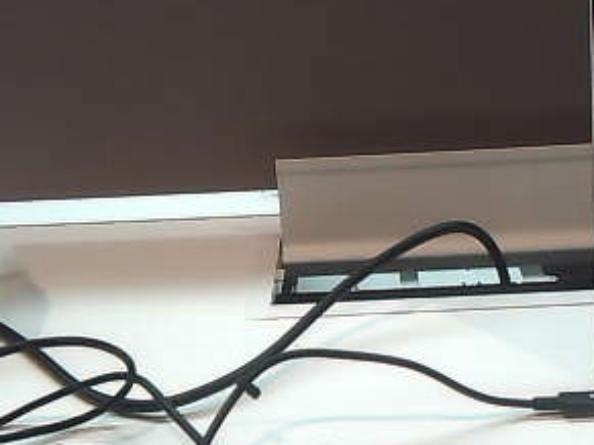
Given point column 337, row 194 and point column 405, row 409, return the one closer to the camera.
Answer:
Point column 405, row 409.
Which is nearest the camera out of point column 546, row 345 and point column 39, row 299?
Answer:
Point column 546, row 345.
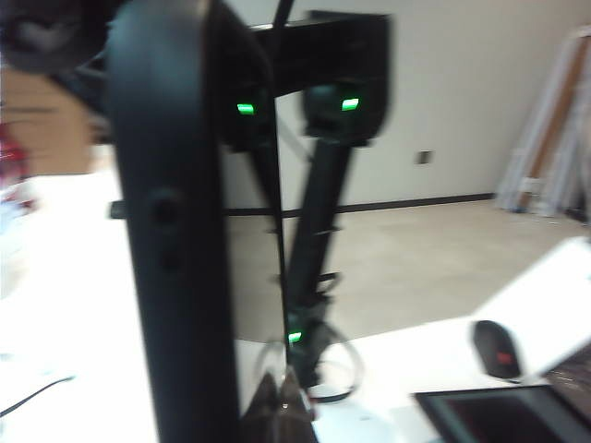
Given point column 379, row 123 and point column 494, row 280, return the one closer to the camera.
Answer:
Point column 379, row 123.
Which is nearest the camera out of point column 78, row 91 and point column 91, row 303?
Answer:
Point column 78, row 91.
